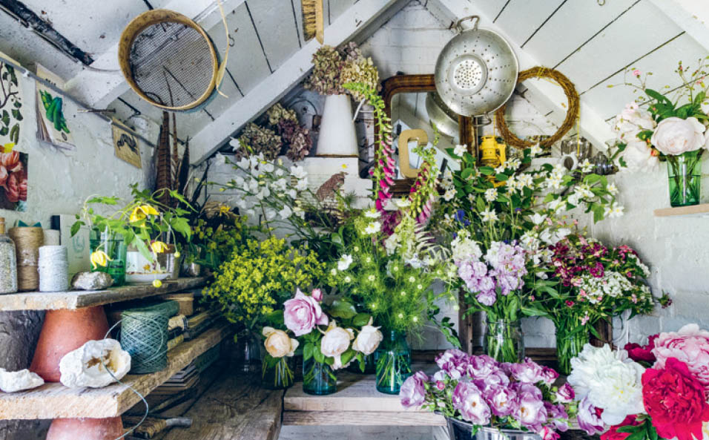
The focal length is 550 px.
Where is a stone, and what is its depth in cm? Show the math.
Location: (94, 363)
Edges: (61, 373), (130, 355)
Span in pixels = √((130 − 61)² + (373 − 355)²) = 71 px
Actual span ≈ 12.5 cm
Depth = focal length × actual span ÷ span in pixels = 550 × 12.5 ÷ 71 = 96.8 cm
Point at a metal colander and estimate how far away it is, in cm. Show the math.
Location: (475, 70)
Edges: (473, 115), (478, 17)
Span in pixels = √((478 − 473)² + (115 − 17)²) = 98 px
Actual span ≈ 32.2 cm
Depth = focal length × actual span ÷ span in pixels = 550 × 32.2 ÷ 98 = 180.7 cm
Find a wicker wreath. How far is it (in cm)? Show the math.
Location: (569, 115)
Edges: (506, 142), (569, 81)
Span in pixels = √((569 − 506)² + (142 − 81)²) = 88 px
Actual span ≈ 30.9 cm
Depth = focal length × actual span ÷ span in pixels = 550 × 30.9 ÷ 88 = 193.1 cm
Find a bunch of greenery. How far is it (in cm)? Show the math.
Location: (262, 279)
Edges: (219, 304), (314, 252)
Span in pixels = √((314 − 219)² + (304 − 252)²) = 108 px
Actual span ≈ 30.4 cm
Depth = focal length × actual span ÷ span in pixels = 550 × 30.4 ÷ 108 = 154.8 cm
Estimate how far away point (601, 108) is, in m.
1.895
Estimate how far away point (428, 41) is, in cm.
209.9
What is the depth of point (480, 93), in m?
1.818
